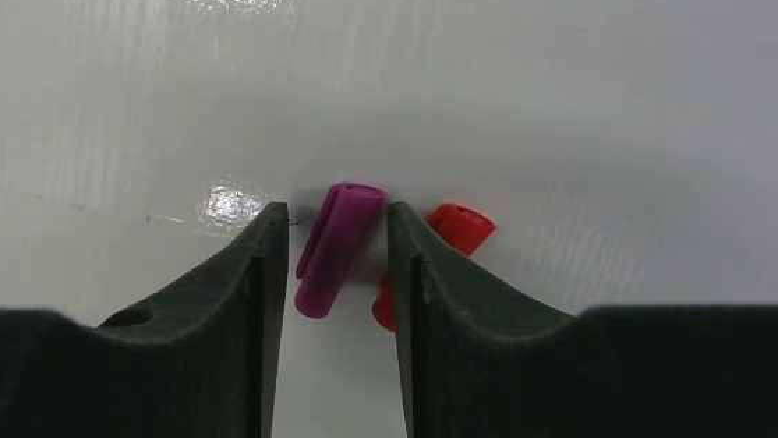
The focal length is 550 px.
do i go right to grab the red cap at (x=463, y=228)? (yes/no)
yes
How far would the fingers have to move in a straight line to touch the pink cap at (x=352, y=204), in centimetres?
The straight-line distance between the gripper tips and the pink cap at (x=352, y=204) is 0.6 cm.
